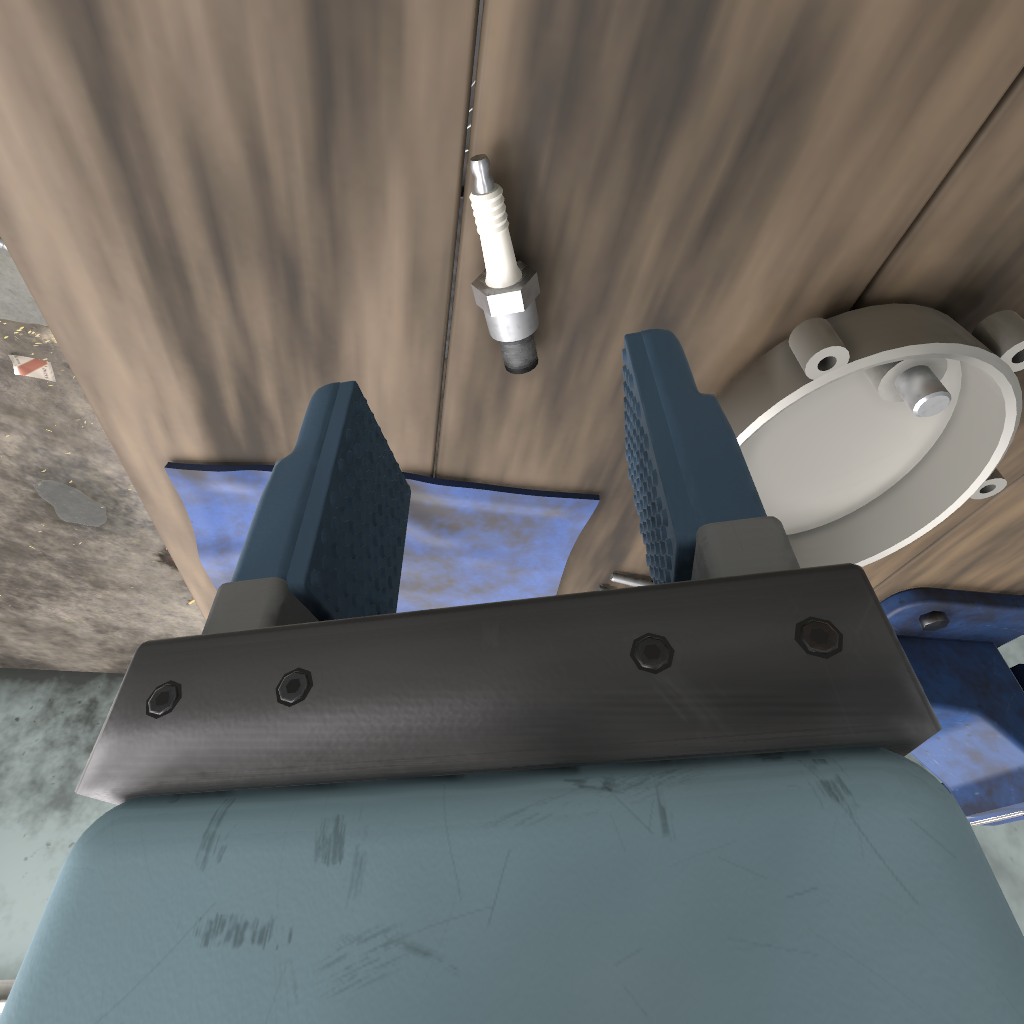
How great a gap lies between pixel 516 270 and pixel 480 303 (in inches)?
0.69

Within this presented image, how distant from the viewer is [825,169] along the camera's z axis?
18.2 centimetres

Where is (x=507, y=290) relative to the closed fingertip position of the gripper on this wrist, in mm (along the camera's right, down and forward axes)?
(1, -56, 62)

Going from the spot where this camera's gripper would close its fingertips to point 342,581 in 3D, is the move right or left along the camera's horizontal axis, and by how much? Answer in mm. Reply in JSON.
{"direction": "left", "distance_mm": 29}

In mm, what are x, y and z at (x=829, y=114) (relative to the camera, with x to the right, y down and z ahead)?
(98, -123, 170)

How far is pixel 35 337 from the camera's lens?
3.756 ft

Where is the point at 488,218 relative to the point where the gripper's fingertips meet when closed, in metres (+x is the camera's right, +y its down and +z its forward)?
(-0.005, -0.073, 0.047)

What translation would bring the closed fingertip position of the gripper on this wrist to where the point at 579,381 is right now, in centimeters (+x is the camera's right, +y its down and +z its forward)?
(3.2, -3.8, 11.8)

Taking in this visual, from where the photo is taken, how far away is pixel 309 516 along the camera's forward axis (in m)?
0.10

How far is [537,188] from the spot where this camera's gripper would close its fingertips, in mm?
104

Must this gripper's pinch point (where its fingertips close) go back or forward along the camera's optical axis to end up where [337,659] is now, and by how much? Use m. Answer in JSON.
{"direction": "back", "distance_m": 0.061}

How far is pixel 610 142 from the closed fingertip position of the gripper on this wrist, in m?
0.11

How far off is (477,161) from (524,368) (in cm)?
7.5

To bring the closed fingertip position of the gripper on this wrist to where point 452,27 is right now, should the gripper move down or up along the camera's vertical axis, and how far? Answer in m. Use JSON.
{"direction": "up", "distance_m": 0.113}

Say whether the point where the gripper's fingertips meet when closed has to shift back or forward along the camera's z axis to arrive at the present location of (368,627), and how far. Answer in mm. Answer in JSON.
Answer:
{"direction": "back", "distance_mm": 59}

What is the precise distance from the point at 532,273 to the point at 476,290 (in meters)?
0.02

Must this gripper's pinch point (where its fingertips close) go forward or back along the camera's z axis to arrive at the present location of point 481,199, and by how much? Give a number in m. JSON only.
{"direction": "forward", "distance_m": 0.043}

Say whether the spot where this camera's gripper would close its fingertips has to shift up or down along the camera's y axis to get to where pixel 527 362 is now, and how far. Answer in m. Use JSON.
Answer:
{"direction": "up", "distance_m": 0.039}

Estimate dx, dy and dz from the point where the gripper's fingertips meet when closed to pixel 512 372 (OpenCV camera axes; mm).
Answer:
(2, -36, 94)

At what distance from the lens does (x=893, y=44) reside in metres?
0.16
